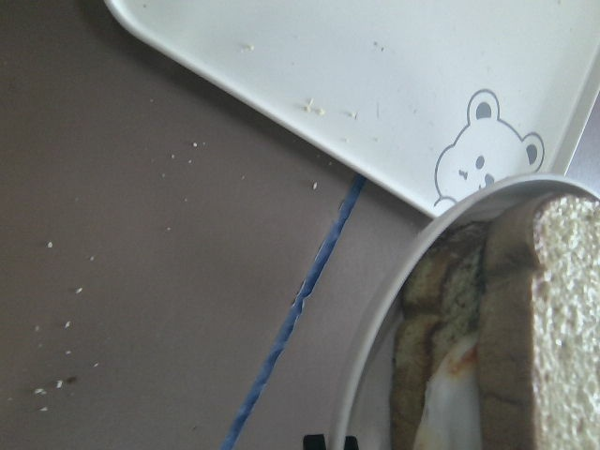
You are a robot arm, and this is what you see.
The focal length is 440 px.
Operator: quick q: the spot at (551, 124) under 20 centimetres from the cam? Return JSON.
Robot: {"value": false}
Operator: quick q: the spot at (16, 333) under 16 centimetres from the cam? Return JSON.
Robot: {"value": false}
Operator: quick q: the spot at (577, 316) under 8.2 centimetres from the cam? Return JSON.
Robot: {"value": false}
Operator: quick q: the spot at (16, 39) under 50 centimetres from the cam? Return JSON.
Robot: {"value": true}
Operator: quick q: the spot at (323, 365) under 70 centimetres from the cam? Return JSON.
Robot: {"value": true}
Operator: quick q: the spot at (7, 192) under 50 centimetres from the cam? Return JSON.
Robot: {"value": true}
